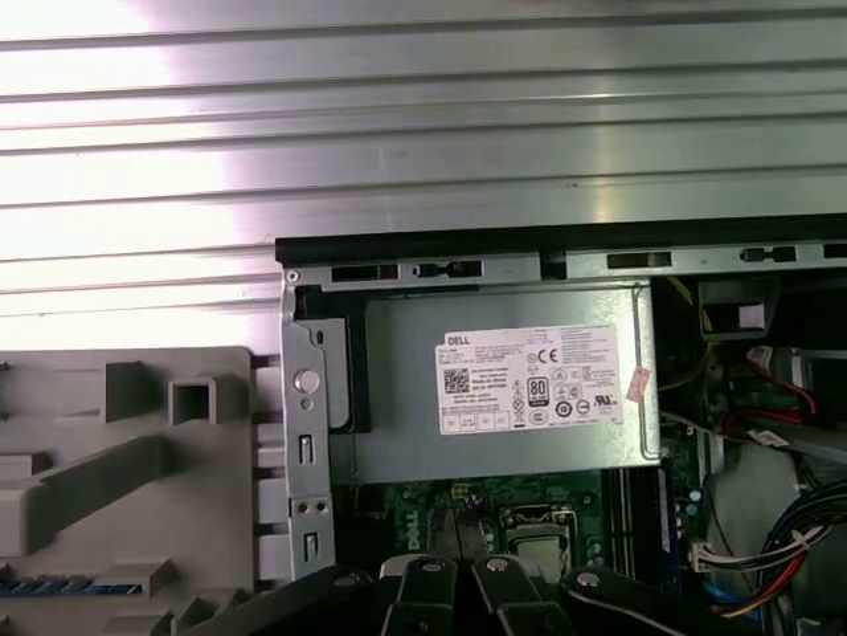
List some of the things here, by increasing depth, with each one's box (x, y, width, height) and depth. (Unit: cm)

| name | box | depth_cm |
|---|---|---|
| green motherboard | [386, 472, 220, 95] | 35.7 |
| green motherboard | [663, 428, 46, 110] | 36.1 |

